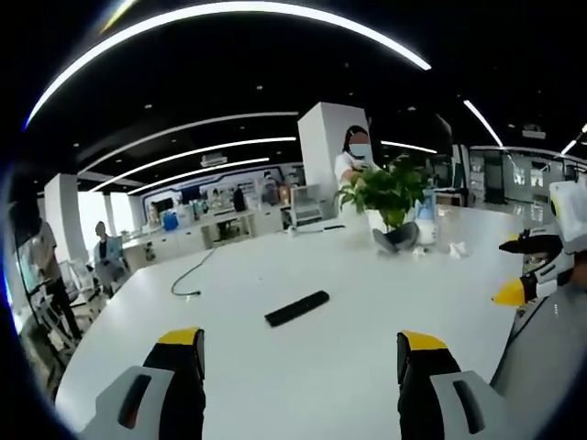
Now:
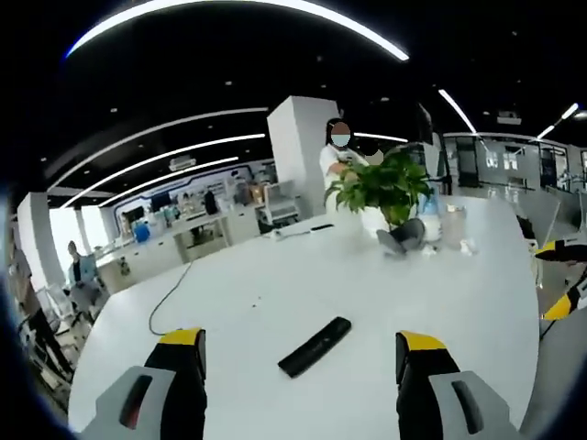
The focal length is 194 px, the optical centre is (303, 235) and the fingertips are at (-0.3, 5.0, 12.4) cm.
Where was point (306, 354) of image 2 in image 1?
[289, 311]
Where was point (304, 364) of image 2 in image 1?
[285, 318]
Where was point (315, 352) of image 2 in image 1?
[296, 311]
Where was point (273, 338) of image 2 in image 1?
[268, 301]
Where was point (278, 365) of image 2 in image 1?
[265, 317]
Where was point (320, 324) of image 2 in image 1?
[307, 295]
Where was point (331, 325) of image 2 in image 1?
[314, 296]
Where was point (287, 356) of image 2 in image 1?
[273, 312]
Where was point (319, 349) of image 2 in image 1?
[301, 310]
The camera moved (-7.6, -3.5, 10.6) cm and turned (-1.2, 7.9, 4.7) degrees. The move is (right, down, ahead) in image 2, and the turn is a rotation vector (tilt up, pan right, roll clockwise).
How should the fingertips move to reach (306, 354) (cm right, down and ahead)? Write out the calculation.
In image 1: (289, 311)
Lens distortion: too large to triangulate
Depth ≈ 27.3 cm
Right of the camera ≈ 0.4 cm
Down from the camera ≈ 19.4 cm
From the fingertips = (right, down, depth) - fingertips = (0.4, 19.4, 27.3) - (-0.3, 5.0, 12.4) = (0.7, 14.4, 14.9) cm
If I closed now, would that point be between the fingertips? no
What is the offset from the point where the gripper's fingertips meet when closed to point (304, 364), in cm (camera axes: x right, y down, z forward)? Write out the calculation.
In image 1: (285, 318)
Lens distortion: too large to triangulate
Depth ≈ 25.7 cm
Right of the camera ≈ 0.2 cm
Down from the camera ≈ 20.3 cm
From the fingertips = (right, down, depth) - fingertips = (0.2, 20.3, 25.7) - (-0.3, 5.0, 12.4) = (0.5, 15.3, 13.3) cm
If I closed now, would that point be between the fingertips? no
